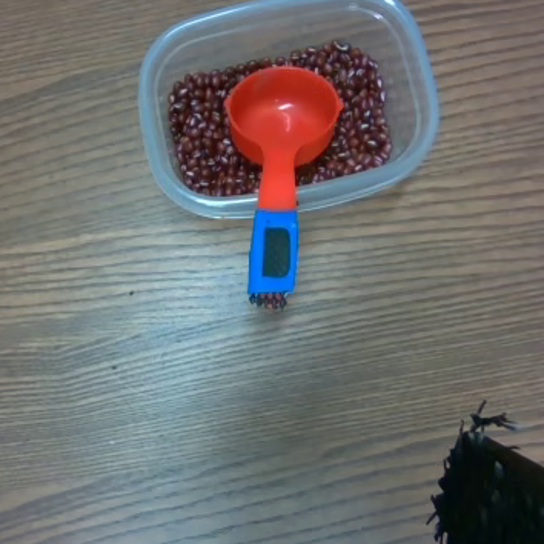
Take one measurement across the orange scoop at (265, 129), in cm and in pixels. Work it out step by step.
Real span ≈ 5.9 cm
Edges: (228, 110), (317, 156)
Apparent span = √((317 − 228)² + (156 − 110)²) = 100 px
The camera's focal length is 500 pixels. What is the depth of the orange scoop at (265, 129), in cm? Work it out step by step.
Depth = focal length × real span / apparent span = 500 × 5.9 / 100 = 29.5 cm
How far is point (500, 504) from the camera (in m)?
0.080
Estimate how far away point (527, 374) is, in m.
0.316
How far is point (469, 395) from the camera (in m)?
0.317
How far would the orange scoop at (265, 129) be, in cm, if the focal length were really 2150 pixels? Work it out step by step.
Depth = focal length × real span / apparent span = 2150 × 5.9 / 100 = 126.8 cm
